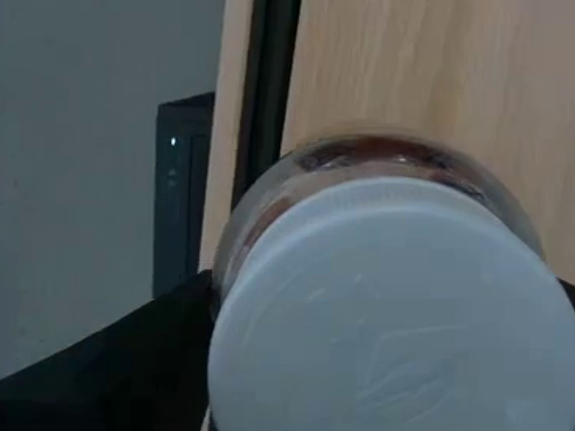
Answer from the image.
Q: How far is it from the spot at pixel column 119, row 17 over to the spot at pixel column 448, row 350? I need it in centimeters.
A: It's about 120.5 centimeters.
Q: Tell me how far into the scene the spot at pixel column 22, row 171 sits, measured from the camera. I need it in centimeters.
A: That's 125.4 centimeters.
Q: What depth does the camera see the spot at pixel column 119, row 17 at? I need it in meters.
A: About 1.118 meters from the camera.
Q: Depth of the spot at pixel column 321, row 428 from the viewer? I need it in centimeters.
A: About 7.0 centimeters from the camera.
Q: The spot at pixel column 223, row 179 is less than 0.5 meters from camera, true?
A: yes
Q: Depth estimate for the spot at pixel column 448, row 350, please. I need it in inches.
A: Around 2.6 inches.
